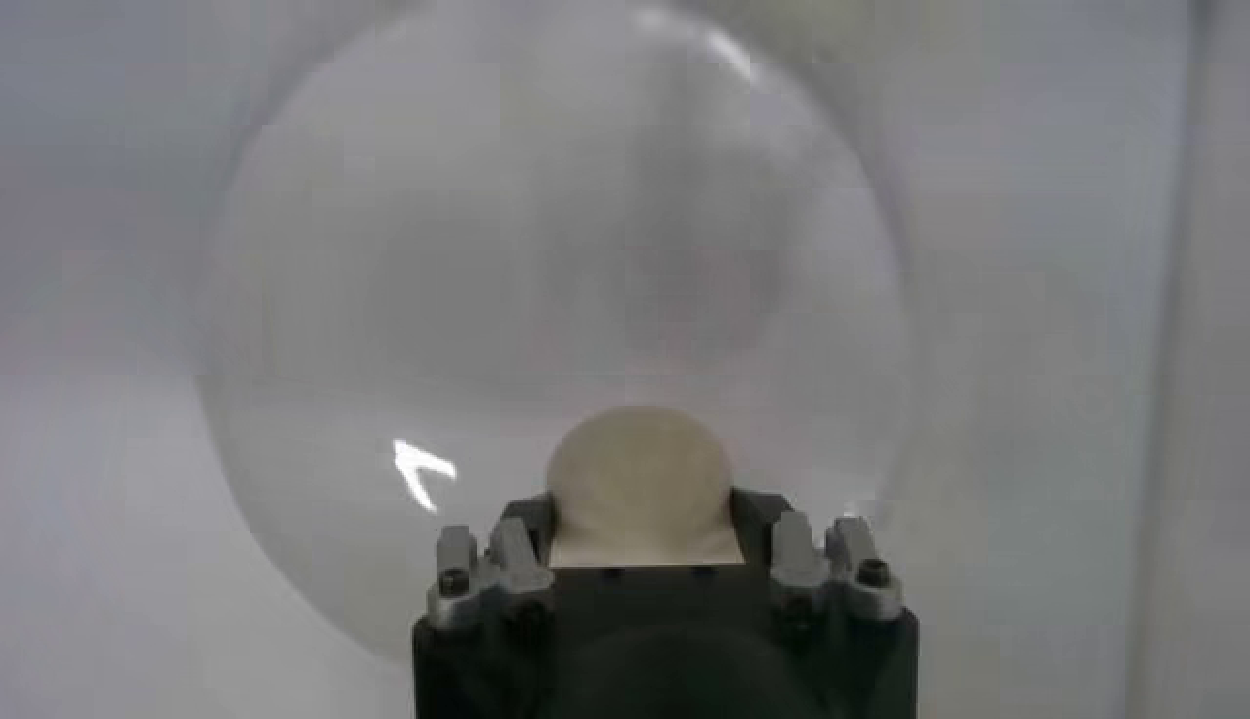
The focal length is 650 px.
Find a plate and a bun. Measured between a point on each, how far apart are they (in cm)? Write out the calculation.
Plate: pixel (393, 294), depth: about 29.7 cm
Bun: pixel (639, 485), depth: about 21.8 cm
Difference across the image: about 13.5 cm
Depth difference = 29.7 - 21.8 = 7.9 cm
Straight-line distance = sqrt(difference across the image^2 + depth difference^2) = sqrt(13.5^2 + 7.9^2) = 15.6 cm
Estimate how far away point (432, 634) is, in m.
0.14
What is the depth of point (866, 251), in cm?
30.3
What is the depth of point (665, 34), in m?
0.29
